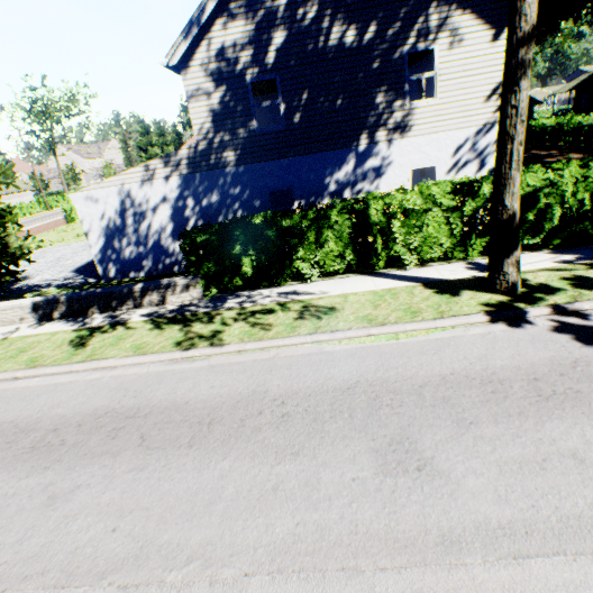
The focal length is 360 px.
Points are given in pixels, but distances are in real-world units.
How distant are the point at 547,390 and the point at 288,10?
11.9 meters

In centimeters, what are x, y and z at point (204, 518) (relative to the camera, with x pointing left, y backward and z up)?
(110, -437, -265)

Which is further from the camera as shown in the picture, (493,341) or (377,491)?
(493,341)

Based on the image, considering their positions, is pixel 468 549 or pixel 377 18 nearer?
pixel 468 549

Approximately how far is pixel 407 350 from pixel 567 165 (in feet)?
25.2

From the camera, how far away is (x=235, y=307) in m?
9.74

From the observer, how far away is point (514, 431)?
4931 mm

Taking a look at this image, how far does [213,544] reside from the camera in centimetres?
407

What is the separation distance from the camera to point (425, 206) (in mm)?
9744

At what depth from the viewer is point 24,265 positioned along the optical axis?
761 inches

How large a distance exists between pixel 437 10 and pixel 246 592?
14.3 m

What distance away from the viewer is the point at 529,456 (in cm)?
457

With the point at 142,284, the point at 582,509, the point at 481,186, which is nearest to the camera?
the point at 582,509

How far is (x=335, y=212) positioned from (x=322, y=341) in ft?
13.6

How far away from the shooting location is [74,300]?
1056 centimetres

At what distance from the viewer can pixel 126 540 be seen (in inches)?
167

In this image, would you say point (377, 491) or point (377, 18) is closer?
point (377, 491)

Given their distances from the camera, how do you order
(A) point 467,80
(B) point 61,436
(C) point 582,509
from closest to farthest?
(C) point 582,509
(B) point 61,436
(A) point 467,80

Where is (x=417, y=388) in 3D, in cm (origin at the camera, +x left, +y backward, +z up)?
(-195, -597, -148)

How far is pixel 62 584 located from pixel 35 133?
80.3m

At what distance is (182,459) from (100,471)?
123cm

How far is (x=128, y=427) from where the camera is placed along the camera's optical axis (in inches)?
238

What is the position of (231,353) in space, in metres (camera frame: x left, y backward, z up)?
(1.41, -7.79, -1.22)
